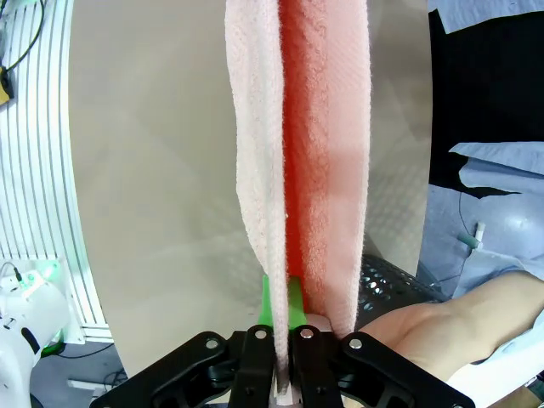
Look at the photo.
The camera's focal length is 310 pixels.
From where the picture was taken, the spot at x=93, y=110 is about 38.9 cm away.
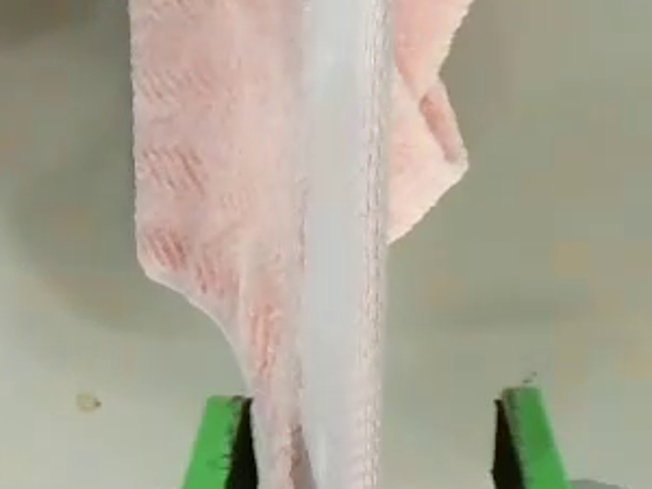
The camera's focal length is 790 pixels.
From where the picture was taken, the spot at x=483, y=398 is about 49.7 cm away.
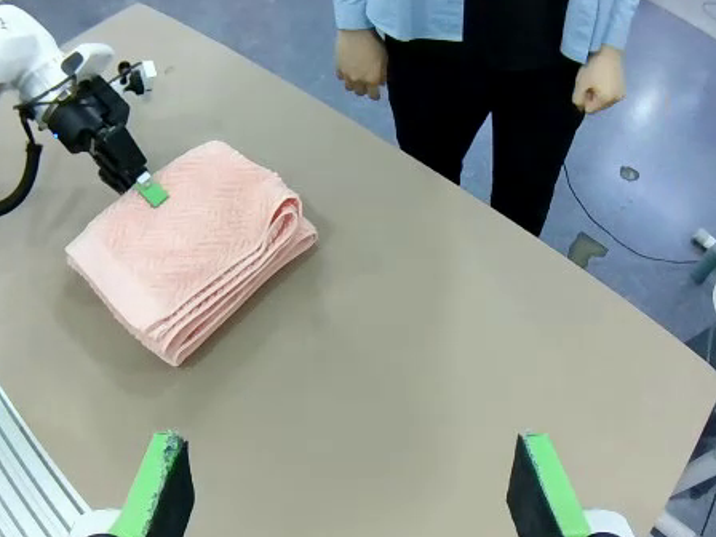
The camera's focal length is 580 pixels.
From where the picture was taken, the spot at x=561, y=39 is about 77.6 cm away.
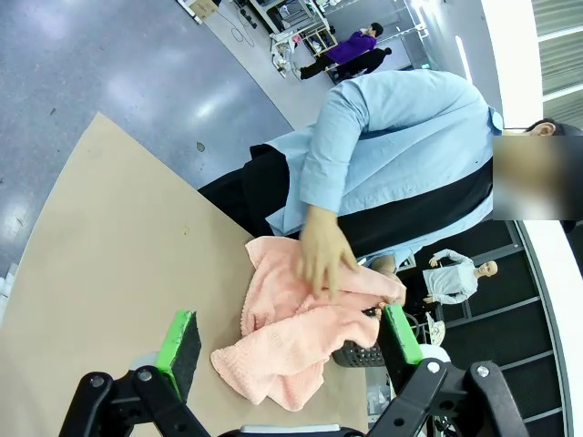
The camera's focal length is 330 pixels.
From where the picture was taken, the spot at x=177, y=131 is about 195.1 cm away.
